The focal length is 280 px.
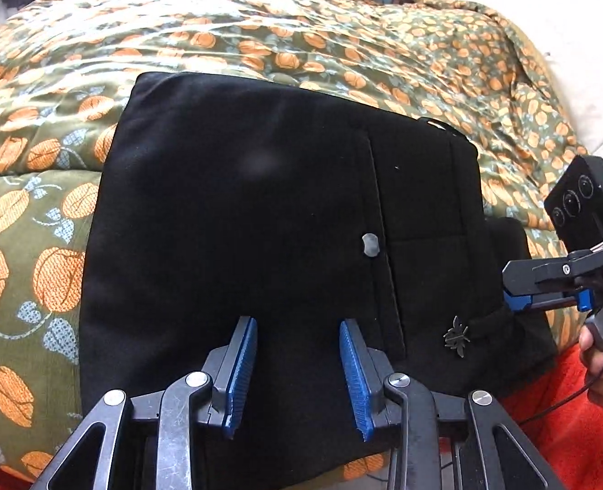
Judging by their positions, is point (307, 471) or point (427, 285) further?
point (427, 285)

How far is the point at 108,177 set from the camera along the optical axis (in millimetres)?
123

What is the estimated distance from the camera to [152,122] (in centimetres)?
13.2

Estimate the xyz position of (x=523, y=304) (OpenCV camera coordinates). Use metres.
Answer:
(0.169, 0.043, 0.162)

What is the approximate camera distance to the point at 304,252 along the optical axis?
12.6 cm

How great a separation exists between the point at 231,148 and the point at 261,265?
60 millimetres

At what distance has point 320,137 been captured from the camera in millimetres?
141

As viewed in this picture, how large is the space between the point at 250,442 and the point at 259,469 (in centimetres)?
1.4

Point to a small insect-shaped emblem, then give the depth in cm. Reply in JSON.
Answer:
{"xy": [456, 336], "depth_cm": 13.5}

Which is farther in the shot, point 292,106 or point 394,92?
point 394,92

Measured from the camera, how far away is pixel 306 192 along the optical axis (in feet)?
0.432

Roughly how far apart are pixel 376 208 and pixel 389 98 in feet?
1.047

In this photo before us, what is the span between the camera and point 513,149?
0.487m

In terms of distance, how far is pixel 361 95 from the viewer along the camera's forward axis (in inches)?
13.33

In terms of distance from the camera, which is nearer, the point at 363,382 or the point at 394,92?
the point at 363,382

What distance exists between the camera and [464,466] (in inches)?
1.81

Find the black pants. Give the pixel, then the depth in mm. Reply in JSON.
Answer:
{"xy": [255, 226], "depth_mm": 125}

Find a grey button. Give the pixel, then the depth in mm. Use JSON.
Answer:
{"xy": [370, 244], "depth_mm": 134}

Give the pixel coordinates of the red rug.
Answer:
[574, 431]

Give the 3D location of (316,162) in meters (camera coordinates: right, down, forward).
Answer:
(0.007, -0.041, 0.136)

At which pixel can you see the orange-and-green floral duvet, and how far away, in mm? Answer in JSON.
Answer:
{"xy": [255, 44], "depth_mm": 308}

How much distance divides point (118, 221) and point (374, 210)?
0.127 meters
